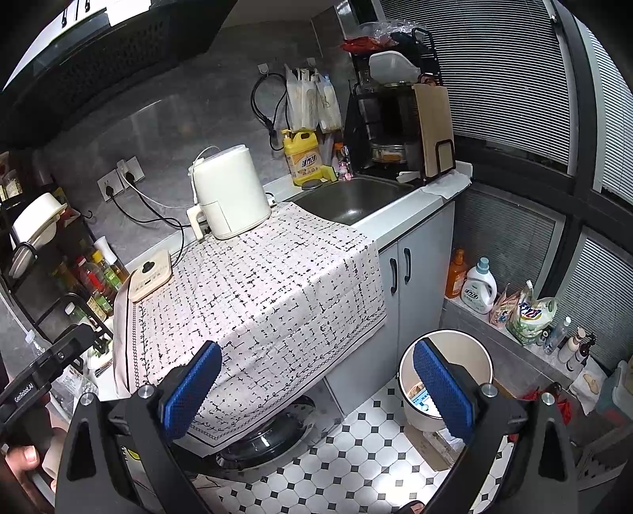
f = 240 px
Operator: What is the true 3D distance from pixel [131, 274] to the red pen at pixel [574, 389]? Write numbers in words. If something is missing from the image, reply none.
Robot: none
Operator: Tell me the distance from the viewpoint to the counter at pixel [393, 221]. Write numbers in words. If something is missing from the image, reply none.
Robot: Fifty-nine centimetres
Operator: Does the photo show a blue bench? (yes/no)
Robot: No
